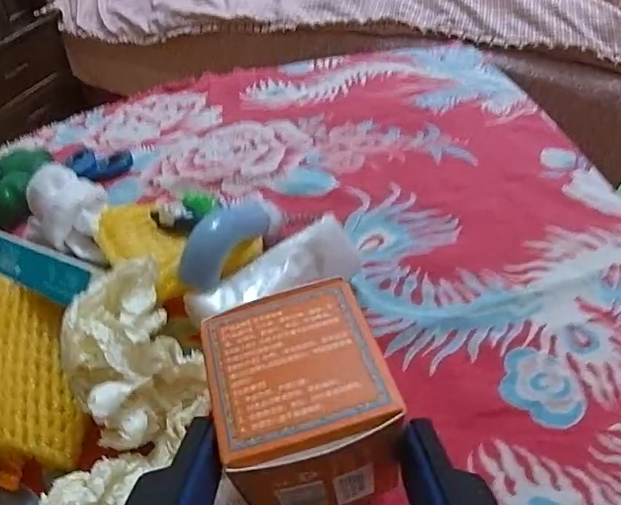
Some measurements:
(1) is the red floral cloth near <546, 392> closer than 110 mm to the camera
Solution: nope
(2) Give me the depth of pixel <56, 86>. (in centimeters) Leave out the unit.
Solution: 154.8
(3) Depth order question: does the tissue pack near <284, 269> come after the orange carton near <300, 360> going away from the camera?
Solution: yep
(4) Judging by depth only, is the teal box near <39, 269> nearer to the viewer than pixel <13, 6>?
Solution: yep
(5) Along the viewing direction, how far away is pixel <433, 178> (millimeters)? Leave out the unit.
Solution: 272
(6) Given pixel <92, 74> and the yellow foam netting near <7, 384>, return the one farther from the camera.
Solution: pixel <92, 74>
